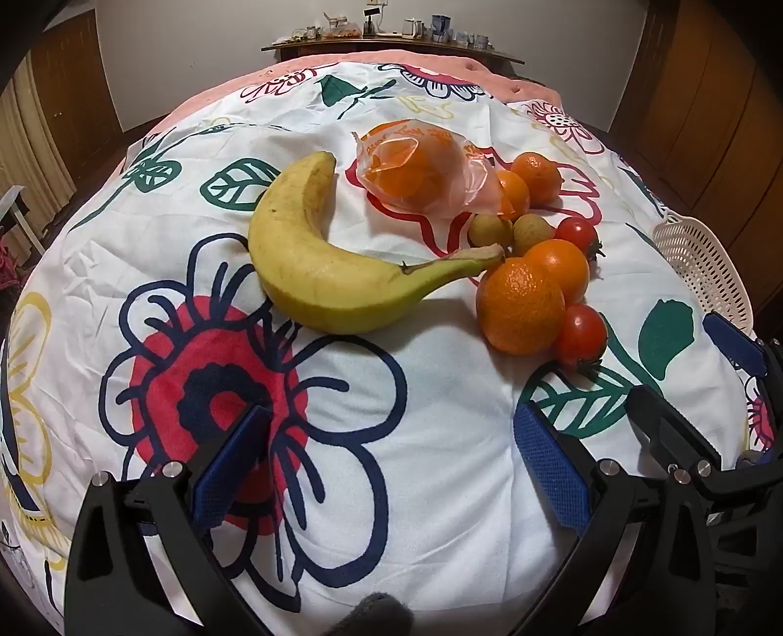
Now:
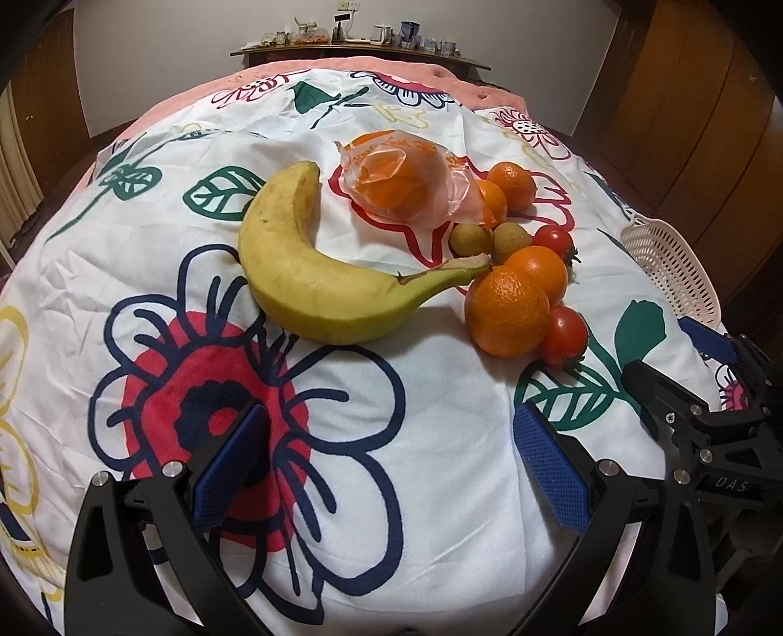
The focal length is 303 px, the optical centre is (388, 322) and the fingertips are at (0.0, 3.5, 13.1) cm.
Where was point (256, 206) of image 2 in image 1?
[268, 196]
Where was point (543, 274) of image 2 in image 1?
[561, 269]
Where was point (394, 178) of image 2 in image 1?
[405, 167]
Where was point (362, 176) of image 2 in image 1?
[374, 165]
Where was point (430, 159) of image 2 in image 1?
[446, 148]
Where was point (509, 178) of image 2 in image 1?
[532, 168]
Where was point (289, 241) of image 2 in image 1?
[296, 231]
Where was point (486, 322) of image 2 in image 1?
[493, 316]
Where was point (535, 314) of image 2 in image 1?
[545, 309]
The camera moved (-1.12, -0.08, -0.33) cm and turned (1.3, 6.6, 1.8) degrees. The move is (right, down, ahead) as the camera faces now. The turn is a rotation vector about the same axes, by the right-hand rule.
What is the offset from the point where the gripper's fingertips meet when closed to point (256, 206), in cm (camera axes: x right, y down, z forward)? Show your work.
Same point in image 1: (268, 196)
Lens distortion: noticeable, but triangulation still works here
Without the rotation = (268, 196) rotated by (-1.3, -6.6, -1.8) degrees = (223, 202)
Parallax in x = 223 − 256 = -33 px
Pixels from centre = 223 − 388 = -165 px
Depth = (focal length × move right − pixels from centre × move ahead) ÷ parallax = (303 × (-1.12) − (-165) × (-0.33)) ÷ (-33) = (-339.36 − 54.45) ÷ (-33) = -393.81 ÷ (-33) = 11.9 cm
Right of the camera ≈ -5.9 cm
Down from the camera ≈ -5.2 cm
Offset = (right, down, depth) − fingertips = (-5.9, -5.2, 11.9) − (0.0, 3.5, 13.1) = (-5.9, -8.7, -1.2) cm
Between the fingers? no
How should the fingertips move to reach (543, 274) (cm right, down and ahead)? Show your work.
Same point in image 1: (561, 269)
Lens distortion: too large to triangulate
Depth ≈ 13.7 cm
Right of the camera ≈ 7.8 cm
Down from the camera ≈ -2.4 cm
Offset = (right, down, depth) − fingertips = (7.8, -2.4, 13.7) − (0.0, 3.5, 13.1) = (7.8, -5.9, 0.6) cm
Between the fingers? no
